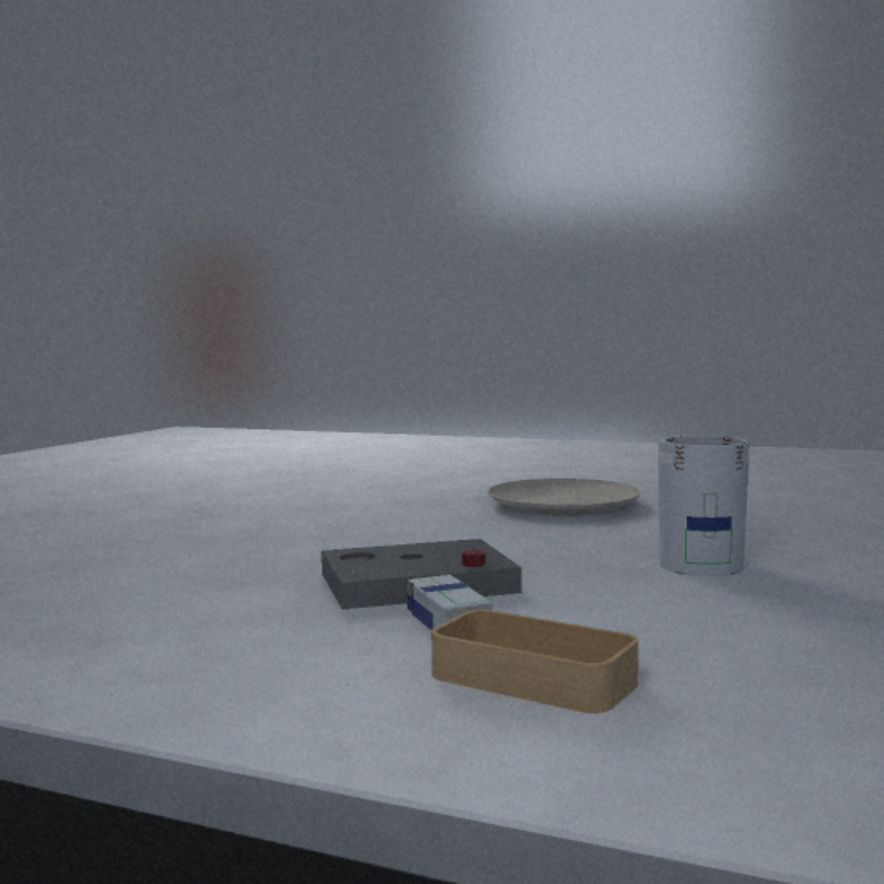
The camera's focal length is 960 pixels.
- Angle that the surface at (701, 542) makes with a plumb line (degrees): 2°
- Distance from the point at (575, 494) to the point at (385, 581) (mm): 405 millimetres
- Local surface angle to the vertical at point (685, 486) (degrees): 1°
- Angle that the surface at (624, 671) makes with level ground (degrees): 90°
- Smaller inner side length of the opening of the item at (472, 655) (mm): 46 millimetres
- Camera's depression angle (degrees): 7°
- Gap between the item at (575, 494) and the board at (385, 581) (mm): 155 millimetres
